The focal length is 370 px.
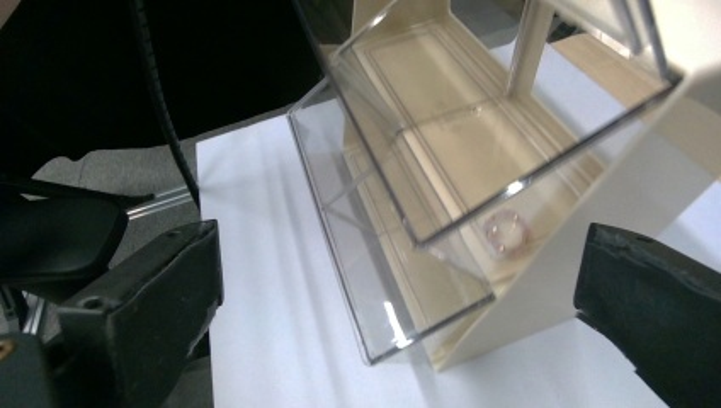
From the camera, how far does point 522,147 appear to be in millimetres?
243

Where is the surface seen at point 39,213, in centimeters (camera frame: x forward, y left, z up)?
(37.9, 33.1, -1.0)

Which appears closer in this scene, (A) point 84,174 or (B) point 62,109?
(B) point 62,109

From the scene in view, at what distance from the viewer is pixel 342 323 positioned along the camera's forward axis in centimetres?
32.7

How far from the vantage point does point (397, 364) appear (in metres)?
0.30

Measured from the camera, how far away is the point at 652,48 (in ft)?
0.32

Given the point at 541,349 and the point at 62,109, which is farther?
the point at 62,109

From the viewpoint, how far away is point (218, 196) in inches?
16.98

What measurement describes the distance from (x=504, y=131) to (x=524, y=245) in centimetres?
9.1

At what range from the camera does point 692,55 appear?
0.09 m

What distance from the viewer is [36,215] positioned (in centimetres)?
37.9

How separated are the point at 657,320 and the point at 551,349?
0.27 m

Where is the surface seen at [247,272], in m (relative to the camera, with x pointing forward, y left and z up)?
(0.369, 0.113, -0.069)

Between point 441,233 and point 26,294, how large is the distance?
148.6 centimetres

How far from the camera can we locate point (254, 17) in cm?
92.5

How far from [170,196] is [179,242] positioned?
1.41m

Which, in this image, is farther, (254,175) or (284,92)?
(284,92)

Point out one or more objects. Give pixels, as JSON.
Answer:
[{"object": "box", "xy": [408, 170]}, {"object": "ring", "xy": [509, 232]}]
